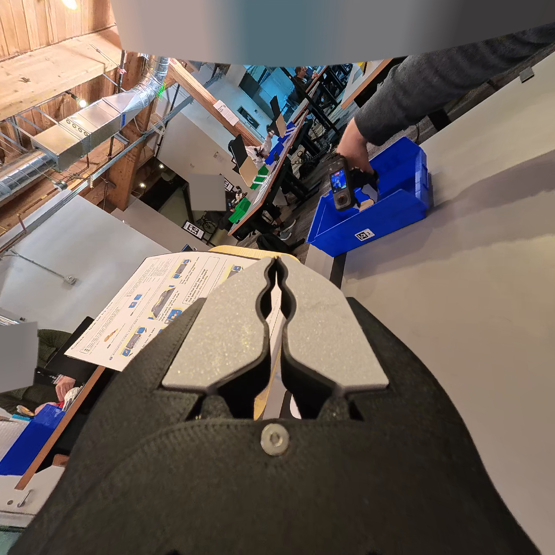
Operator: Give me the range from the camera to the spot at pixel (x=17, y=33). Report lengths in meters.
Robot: That's 2.356 meters.
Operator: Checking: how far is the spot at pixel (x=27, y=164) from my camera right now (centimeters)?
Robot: The spot at pixel (x=27, y=164) sits about 244.1 centimeters away.
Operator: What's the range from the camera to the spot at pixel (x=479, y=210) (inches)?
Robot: Looks like 16.5 inches.
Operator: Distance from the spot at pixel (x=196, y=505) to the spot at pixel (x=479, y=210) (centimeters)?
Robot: That's roughly 55.9 centimeters.
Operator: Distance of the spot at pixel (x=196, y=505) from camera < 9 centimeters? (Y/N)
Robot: Y
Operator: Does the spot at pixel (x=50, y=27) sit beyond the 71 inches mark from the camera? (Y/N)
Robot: Y
